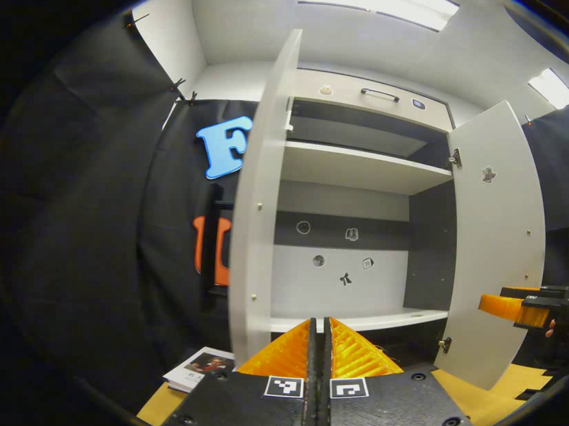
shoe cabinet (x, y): (365, 170)
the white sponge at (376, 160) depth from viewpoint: not visible
